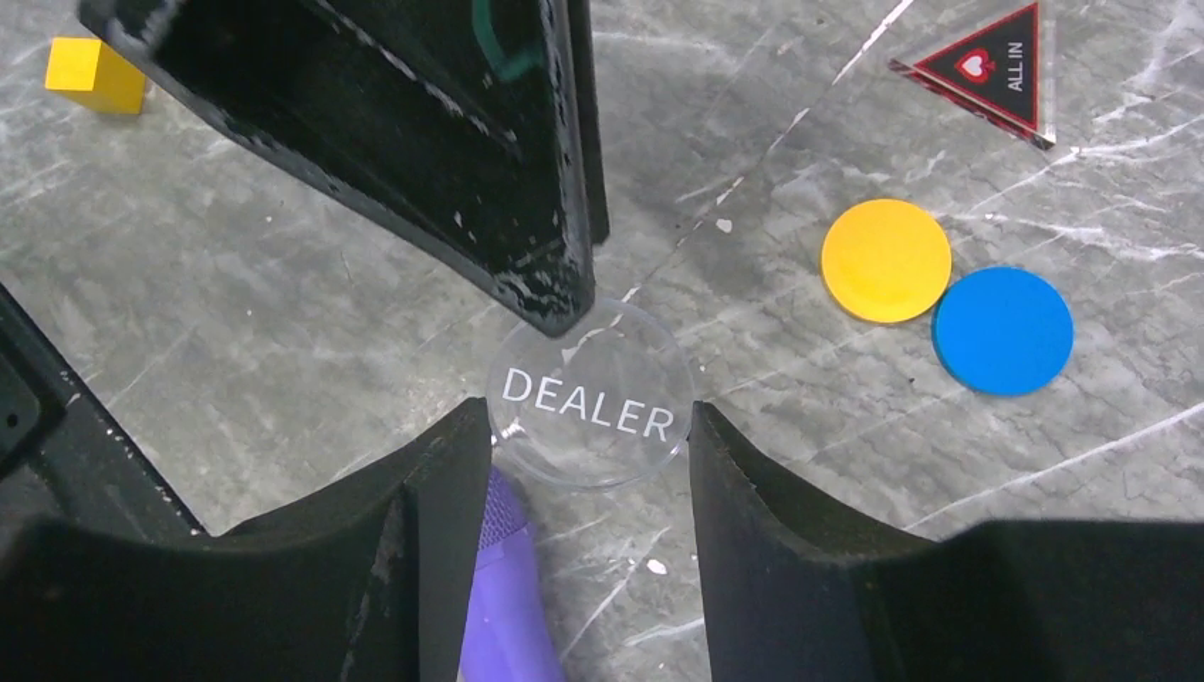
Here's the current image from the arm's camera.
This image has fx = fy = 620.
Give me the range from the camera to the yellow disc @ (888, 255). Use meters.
0.244 m
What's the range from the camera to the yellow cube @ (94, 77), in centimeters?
27.7 cm
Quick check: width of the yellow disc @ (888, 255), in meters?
0.050 m
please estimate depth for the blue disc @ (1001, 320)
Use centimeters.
23.6 cm
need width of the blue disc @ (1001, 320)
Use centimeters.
5.0 cm
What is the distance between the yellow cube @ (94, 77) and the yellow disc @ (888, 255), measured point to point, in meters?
0.357 m
